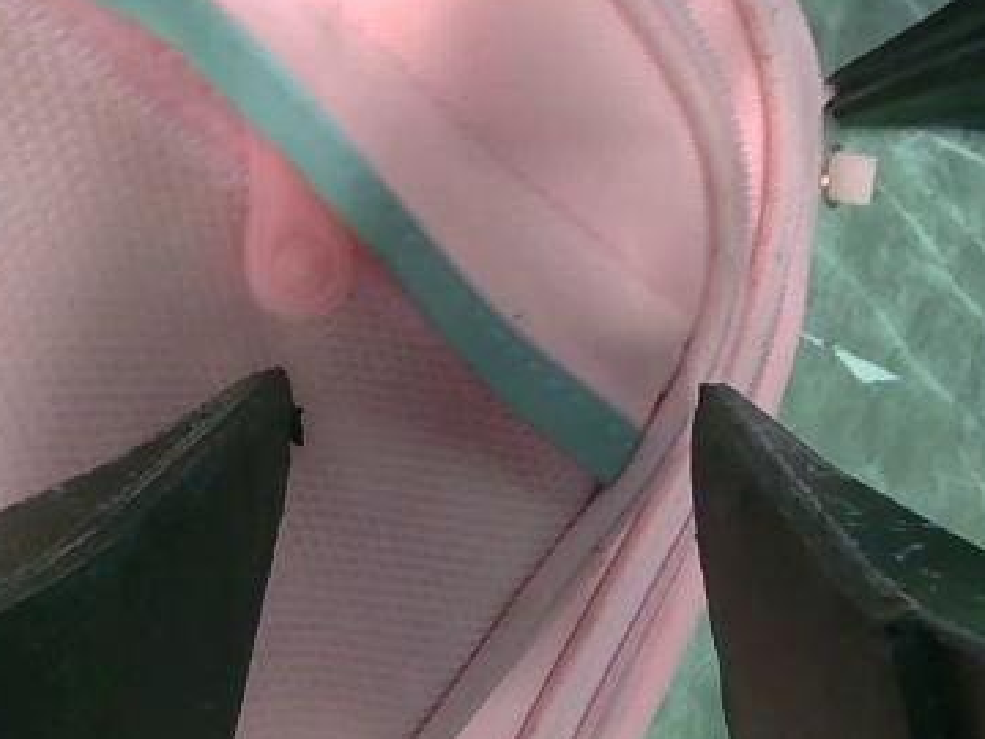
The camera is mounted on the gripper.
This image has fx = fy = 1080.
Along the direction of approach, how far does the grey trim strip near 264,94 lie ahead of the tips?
The grey trim strip near 264,94: 0.9 in.

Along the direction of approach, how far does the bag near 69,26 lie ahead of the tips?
The bag near 69,26: 1.0 in.

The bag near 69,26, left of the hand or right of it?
From what I can see, left.

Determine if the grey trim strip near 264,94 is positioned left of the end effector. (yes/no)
Yes.

